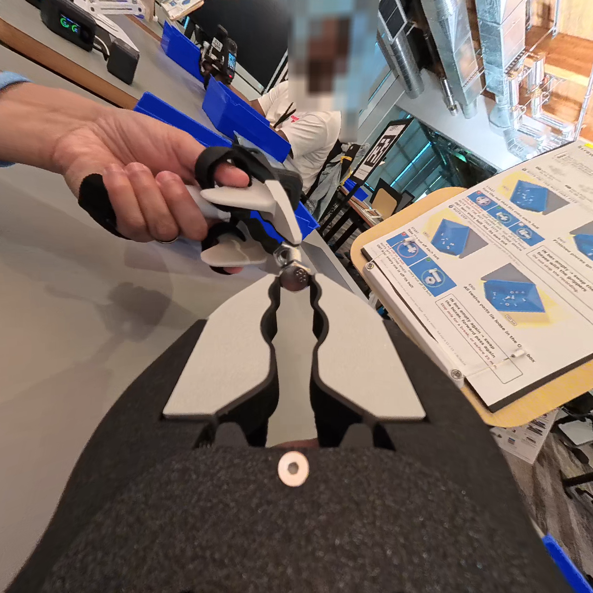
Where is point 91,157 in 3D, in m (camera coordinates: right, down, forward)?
(-0.146, -0.099, 0.177)

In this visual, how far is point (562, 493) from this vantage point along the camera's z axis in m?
2.718

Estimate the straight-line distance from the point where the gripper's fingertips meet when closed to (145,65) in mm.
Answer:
1104

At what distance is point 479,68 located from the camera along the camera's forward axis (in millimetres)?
3866

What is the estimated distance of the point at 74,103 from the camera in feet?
0.613

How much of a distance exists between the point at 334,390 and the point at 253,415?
2.4cm

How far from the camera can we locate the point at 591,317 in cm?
30.9

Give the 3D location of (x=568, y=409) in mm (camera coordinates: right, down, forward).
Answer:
(4180, 1730, 3824)

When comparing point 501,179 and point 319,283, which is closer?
point 319,283

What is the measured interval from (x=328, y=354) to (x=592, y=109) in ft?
19.365

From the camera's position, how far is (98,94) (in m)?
0.517

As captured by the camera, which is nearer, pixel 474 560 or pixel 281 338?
pixel 474 560

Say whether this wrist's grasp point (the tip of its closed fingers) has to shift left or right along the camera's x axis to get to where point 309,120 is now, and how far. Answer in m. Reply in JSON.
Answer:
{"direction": "right", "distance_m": 0.063}

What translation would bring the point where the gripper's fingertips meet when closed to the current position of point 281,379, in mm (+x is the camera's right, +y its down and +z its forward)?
(-18, 111, 161)

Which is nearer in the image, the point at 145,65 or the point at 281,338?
the point at 281,338

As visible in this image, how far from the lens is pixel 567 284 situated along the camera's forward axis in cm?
33.0

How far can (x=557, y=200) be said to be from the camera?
386 mm

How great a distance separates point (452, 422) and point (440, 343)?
32.1cm

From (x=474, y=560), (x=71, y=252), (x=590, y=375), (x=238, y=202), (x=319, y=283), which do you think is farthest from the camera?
(x=590, y=375)

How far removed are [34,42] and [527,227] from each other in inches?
34.36

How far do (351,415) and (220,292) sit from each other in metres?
0.302

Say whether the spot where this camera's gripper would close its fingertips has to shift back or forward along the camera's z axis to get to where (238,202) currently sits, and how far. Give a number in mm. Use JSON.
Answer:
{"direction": "forward", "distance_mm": 20}

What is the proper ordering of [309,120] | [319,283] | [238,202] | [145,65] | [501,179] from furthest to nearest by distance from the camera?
[309,120] → [145,65] → [501,179] → [238,202] → [319,283]

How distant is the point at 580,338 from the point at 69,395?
20.51 inches

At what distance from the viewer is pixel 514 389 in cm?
30.0

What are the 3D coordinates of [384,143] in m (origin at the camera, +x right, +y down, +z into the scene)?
(0.407, -0.711, 1.156)

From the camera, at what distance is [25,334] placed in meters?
0.179
